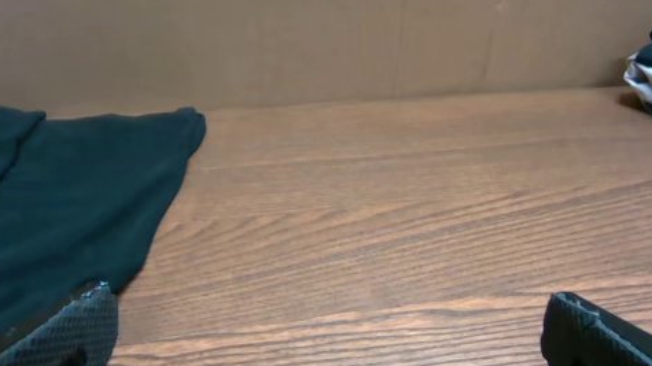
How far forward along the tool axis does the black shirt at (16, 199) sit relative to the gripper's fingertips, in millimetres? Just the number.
259

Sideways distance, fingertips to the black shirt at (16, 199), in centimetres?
left: 27.9

